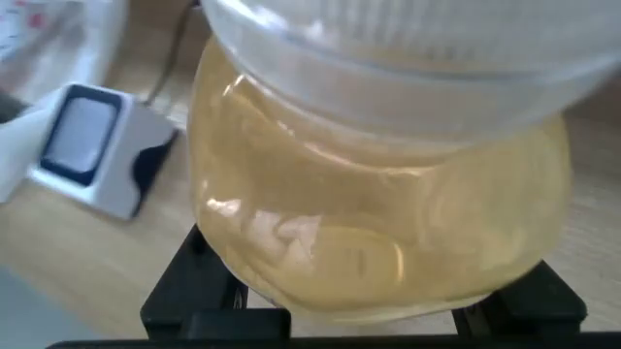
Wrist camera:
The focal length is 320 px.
Along the viewing direction, how far away is point 22,50?
A. 799 millimeters
B. 436 millimeters
B.
Which is further into the scene, point 196,29 or point 102,200?
A. point 196,29
B. point 102,200
A.
Estimate the distance that separates point 196,29 and point 113,324.
A. 690 millimeters
B. 343 millimeters
B.
How far into the scene is point 132,209, counting from the camera?
A. 175 millimeters
B. 311 millimeters
B.
From where this photo was taken, how far away is point 89,159?
A. 411 millimeters
B. 195 millimeters
C. 283 millimeters
D. 134 millimeters
C.
Tell me the distance between point 22,50 and point 89,159.
A. 203 millimeters
B. 139 millimeters
C. 296 millimeters
C.
Is distance camera to point 182,227 smaller than 200 millimeters?
A. No
B. Yes
A.
What's the range from the camera to point 113,324?
A. 138 millimeters
B. 284 millimeters
C. 584 millimeters
D. 67 millimeters
B.
